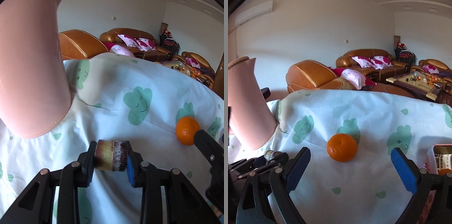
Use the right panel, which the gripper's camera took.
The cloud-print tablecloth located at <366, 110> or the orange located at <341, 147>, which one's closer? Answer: The orange.
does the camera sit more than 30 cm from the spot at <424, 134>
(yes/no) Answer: No
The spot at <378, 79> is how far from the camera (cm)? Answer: The camera is 199.9 cm from the spot at <378, 79>.
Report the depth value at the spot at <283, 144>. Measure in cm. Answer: Approximately 19.1 cm.
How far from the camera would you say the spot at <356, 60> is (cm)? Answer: The camera is 214.0 cm from the spot at <356, 60>.
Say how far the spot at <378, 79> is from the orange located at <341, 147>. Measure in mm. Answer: I get 2137 mm.
